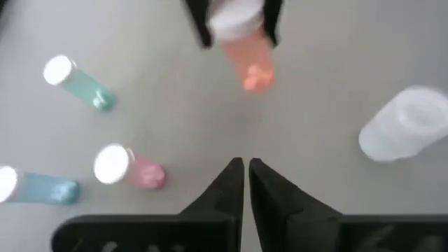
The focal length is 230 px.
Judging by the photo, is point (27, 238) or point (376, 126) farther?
point (27, 238)

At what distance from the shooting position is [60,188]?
8.06 inches

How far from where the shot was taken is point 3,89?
0.997ft

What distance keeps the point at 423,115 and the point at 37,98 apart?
385mm

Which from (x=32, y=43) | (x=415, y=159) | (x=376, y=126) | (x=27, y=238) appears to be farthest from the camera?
(x=32, y=43)

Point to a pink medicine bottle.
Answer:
(252, 64)

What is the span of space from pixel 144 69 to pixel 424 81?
27.6 cm

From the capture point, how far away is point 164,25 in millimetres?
279

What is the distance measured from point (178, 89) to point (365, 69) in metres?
0.183

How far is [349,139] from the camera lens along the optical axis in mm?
190

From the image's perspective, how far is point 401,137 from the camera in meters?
0.133

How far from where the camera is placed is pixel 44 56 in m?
0.308

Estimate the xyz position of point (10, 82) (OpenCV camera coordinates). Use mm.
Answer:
(-295, -63, 306)

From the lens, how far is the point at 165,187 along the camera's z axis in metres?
0.209

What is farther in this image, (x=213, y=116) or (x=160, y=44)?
(x=160, y=44)

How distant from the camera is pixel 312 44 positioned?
226 millimetres

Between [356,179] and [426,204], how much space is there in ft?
0.156

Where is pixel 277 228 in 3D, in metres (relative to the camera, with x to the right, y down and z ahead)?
(0.015, 0.029, 0.064)
